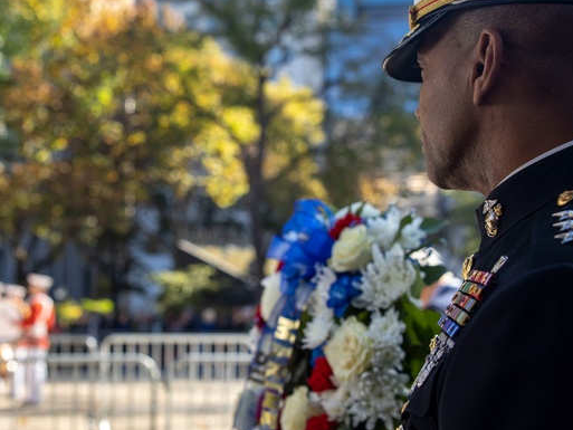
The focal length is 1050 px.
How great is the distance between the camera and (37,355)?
1075 cm

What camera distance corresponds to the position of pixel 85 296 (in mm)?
50077

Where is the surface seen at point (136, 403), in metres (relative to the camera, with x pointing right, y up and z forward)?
(-1.91, -2.41, 13.30)

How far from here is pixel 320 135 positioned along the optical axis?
32729 millimetres

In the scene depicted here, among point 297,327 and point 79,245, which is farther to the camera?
point 79,245

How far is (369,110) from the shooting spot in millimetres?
27531

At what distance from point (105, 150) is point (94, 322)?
5.05 metres

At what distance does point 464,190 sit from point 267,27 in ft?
83.1

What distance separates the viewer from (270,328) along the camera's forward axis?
154 inches

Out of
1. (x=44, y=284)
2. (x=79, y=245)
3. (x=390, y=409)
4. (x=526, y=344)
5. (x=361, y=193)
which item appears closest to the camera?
(x=526, y=344)

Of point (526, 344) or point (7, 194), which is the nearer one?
point (526, 344)

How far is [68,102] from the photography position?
29680 mm

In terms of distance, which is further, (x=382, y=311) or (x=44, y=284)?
(x=44, y=284)

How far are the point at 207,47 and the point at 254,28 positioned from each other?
71.3 inches

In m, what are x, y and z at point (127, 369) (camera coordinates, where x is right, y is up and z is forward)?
(-1.54, -1.50, 10.14)

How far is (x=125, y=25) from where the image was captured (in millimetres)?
29183

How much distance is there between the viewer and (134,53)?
2827 centimetres

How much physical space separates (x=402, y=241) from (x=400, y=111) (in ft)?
77.2

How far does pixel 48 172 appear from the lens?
2893 cm

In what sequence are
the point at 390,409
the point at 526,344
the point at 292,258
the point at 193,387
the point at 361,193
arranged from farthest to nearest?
the point at 361,193 > the point at 193,387 > the point at 292,258 > the point at 390,409 > the point at 526,344

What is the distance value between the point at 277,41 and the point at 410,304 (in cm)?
2420

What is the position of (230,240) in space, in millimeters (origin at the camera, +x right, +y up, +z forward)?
(-2147, -986, 40324)

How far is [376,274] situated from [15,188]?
86.0 feet
